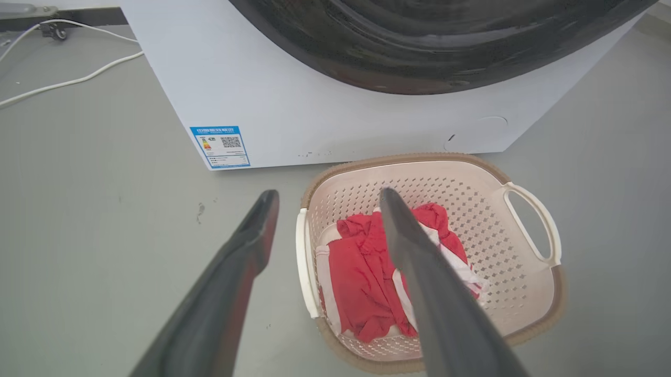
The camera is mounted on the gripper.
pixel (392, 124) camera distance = 17 inches
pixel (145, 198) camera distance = 19 inches
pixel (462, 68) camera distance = 12 inches
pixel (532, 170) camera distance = 22 inches
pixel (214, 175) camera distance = 20 inches
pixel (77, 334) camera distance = 14 inches
